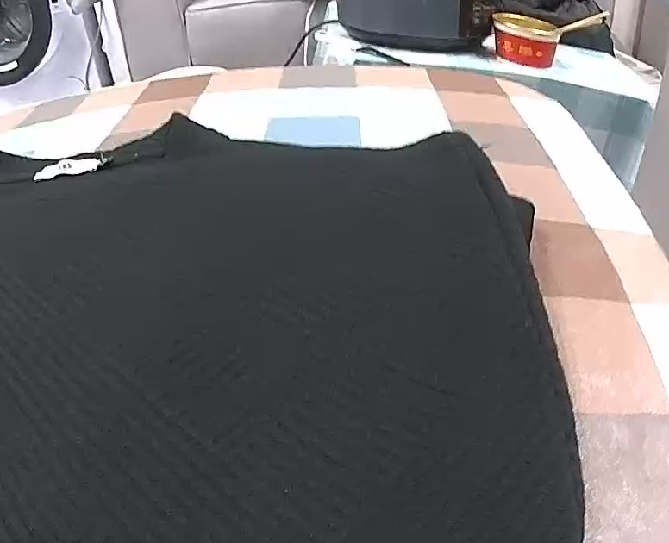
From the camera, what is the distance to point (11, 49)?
1712 millimetres

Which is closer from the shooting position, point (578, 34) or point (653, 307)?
point (653, 307)

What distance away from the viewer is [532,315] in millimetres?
201

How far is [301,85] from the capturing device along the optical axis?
1.477 feet

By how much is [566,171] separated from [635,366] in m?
0.18

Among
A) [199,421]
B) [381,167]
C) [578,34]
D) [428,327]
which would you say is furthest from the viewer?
[578,34]

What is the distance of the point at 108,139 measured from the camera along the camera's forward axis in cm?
38.6

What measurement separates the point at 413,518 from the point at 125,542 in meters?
0.09

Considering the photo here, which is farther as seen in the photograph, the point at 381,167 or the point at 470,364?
the point at 381,167

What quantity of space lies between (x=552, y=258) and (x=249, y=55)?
1.47m

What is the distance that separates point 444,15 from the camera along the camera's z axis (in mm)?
826

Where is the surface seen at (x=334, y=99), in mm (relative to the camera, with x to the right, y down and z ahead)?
(4, -144, 423)

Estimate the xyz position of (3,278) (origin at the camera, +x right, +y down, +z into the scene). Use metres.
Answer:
(-0.159, -0.005, 0.221)

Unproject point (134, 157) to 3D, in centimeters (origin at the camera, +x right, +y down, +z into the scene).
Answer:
(-12.7, -8.0, 32.4)

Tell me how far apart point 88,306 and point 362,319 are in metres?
0.11

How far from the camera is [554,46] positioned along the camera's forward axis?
82.5cm

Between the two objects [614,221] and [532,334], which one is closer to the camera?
[532,334]

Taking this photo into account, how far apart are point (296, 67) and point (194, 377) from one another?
402mm

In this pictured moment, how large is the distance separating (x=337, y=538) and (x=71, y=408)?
0.340 ft

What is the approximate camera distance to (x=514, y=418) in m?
0.16

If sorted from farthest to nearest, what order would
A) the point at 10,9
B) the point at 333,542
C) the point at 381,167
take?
the point at 10,9, the point at 381,167, the point at 333,542

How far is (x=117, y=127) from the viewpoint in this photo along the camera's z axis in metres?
0.40

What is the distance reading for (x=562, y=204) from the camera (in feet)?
1.00
